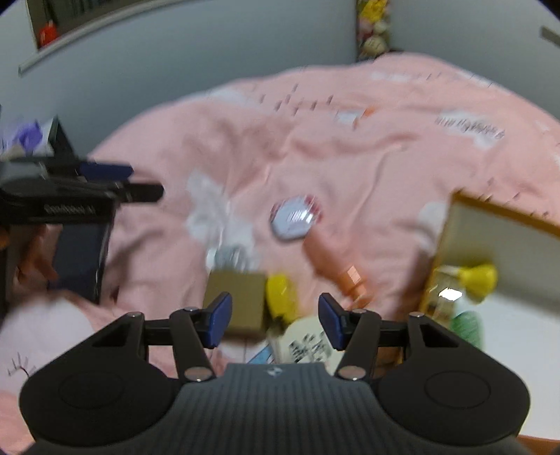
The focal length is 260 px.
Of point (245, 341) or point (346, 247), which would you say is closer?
point (245, 341)

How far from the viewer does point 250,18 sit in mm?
1041

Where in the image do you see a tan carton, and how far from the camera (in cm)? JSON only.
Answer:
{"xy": [242, 305], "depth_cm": 24.2}

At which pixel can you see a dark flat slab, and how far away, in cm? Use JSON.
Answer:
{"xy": [81, 259], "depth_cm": 20.8}

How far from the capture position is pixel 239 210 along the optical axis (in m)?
0.336

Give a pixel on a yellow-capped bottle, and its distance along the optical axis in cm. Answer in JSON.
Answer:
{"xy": [478, 280], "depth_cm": 23.3}

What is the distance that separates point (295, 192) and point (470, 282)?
0.816 ft

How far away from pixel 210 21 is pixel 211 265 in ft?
4.200

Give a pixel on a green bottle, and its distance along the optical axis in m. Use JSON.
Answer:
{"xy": [466, 324], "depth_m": 0.194}

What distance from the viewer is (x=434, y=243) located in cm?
28.3

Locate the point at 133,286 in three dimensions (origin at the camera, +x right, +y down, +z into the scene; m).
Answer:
(-0.124, 0.044, 0.203)

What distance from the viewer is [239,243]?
311 millimetres

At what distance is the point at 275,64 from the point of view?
1.350 m

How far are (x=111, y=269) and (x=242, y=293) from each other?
0.130 meters

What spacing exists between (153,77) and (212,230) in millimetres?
1083

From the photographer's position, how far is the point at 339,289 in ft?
0.893

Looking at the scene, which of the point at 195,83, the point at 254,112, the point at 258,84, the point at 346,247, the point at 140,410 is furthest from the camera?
the point at 195,83

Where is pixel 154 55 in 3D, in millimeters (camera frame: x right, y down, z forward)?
(-545, -811, 881)

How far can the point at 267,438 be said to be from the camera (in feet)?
0.123

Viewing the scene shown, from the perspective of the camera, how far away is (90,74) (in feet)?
2.412

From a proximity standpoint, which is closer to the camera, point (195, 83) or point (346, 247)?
point (346, 247)
